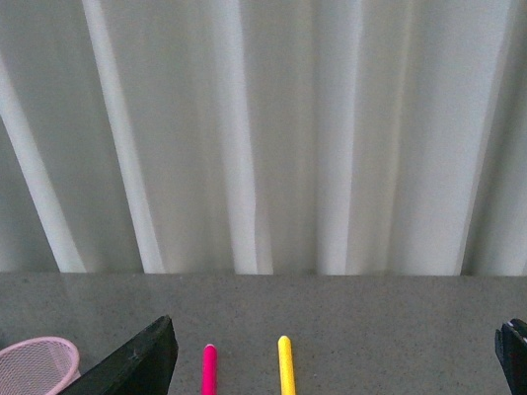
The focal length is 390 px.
fingertips → the cup seen at (27, 380) (m): 0.414
lateral correction for the pink pen seen at (208, 390) (m; count right as positive): -0.107
the pink pen seen at (208, 390) camera range (m): 0.429
